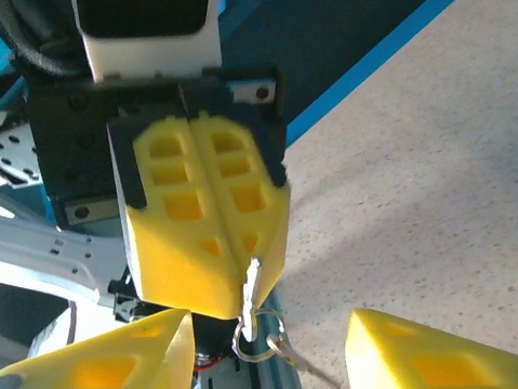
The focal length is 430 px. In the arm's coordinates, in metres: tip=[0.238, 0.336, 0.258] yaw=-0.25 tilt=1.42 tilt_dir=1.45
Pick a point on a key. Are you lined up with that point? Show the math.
Key: at (251, 287)
Going straight down, the gripper lands: below the picture
Offset right in the picture ≈ -0.008 m
Offset up in the picture ≈ 0.016 m
Picture right, in the arm's axes = (cos(yaw), sin(yaw)) = (cos(-0.25), sin(-0.25)) = (0.969, -0.247)
Picture up, in the arm's axes = (-sin(yaw), cos(yaw)) = (0.247, 0.969)
Move = offset right * picture right + offset up * picture up = -0.008 * (0.969, -0.247) + 0.016 * (0.247, 0.969) = (-0.004, 0.017) m
Target = tip + move = (0.238, 0.336) + (-0.004, 0.017) = (0.234, 0.353) m
Distance to move = sqrt((-0.004)^2 + 0.017^2) = 0.017 m
Lined up (within 0.02 m)? 0.017 < 0.02, so yes
